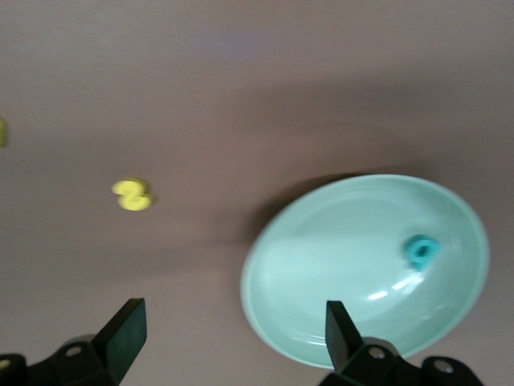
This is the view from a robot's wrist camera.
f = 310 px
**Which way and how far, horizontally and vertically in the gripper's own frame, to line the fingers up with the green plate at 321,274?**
2.7 in right, then 1.0 in down.

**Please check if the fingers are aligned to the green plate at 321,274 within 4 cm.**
No.

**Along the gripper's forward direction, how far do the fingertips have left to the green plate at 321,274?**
4.3 in.

